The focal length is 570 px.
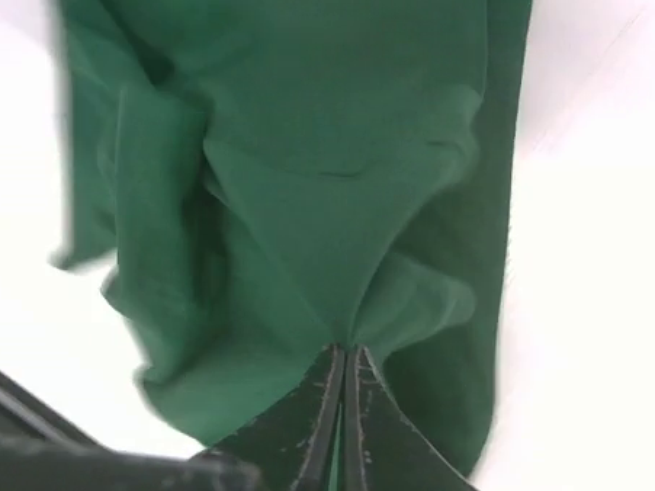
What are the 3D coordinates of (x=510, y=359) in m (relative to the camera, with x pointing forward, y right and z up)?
(0.373, 0.121, -0.076)

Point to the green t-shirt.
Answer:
(295,122)

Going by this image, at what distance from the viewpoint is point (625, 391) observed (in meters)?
0.365

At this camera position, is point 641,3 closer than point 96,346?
Yes

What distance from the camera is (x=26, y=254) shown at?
1.370 ft

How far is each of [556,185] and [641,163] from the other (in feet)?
0.158

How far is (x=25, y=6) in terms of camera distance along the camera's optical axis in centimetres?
37.0

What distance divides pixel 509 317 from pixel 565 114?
12.9 centimetres

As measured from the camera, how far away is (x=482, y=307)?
350mm

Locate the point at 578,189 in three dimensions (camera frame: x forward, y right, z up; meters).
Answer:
(0.338, 0.150, 0.033)

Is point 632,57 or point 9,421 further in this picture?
point 9,421

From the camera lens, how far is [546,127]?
1.091 ft

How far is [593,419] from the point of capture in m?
0.374

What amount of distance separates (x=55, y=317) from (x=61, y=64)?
18.5 cm

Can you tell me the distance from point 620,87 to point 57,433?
47.5 centimetres

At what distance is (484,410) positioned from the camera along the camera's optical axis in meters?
0.375

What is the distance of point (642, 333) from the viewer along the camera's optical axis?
354mm
